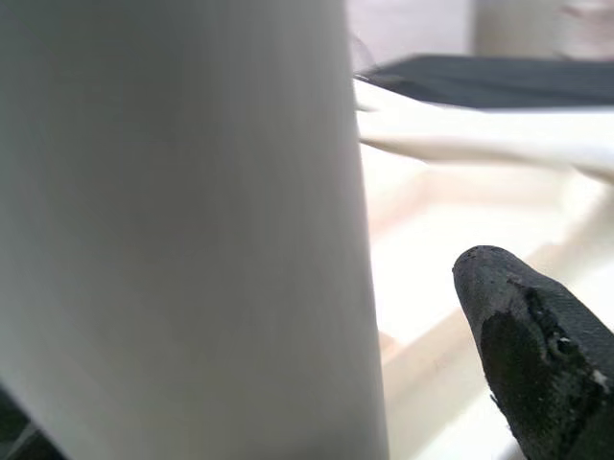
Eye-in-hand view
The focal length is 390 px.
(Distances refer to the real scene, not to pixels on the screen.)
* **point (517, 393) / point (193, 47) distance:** 78 mm.
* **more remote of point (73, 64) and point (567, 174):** Point (567, 174).
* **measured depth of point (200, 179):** 61 mm.
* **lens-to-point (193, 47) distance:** 55 mm.
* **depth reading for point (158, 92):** 54 mm.
